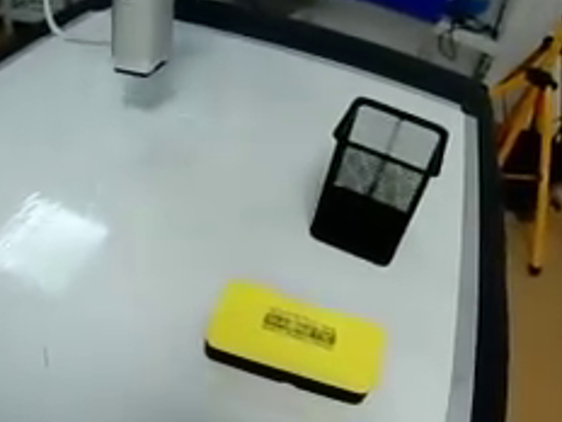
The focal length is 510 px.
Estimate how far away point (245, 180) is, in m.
0.447
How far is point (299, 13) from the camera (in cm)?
214.6
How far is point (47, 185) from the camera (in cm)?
39.5
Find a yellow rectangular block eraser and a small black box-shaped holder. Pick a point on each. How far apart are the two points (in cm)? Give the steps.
Yellow rectangular block eraser: pixel (272, 335), depth ≈ 31.0 cm
Small black box-shaped holder: pixel (352, 226), depth ≈ 39.8 cm
Offset across the image ≈ 9.6 cm
Depth offset = 39.8 − 31.0 = 8.8 cm
Distance = √(offset across the image² + depth offset²) = √(9.6² + 8.8²) = 13.0 cm
